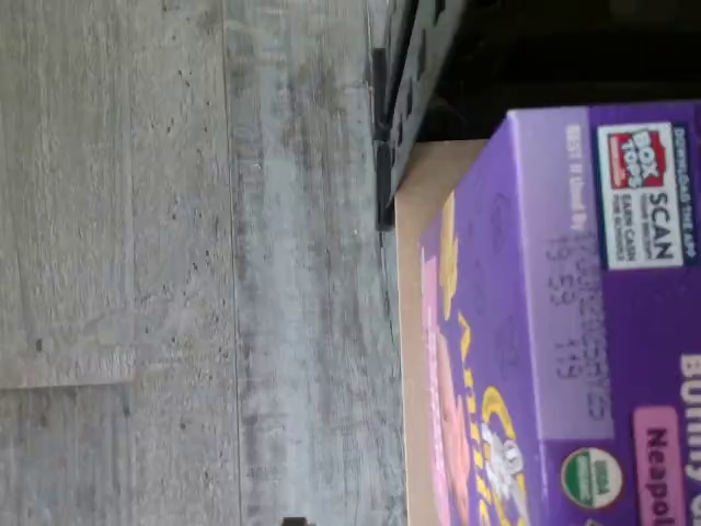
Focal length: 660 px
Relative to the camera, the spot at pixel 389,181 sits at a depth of 0.36 m.
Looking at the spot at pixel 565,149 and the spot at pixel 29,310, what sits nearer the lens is the spot at pixel 565,149.
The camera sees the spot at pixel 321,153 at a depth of 0.39 m.
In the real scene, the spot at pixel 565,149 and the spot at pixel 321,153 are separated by 0.29 m, point to point.
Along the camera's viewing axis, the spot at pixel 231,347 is 0.38 m out.
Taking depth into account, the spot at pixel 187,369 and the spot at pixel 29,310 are 0.10 m apart.
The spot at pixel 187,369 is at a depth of 0.38 m.
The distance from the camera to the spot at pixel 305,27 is 0.40 m.
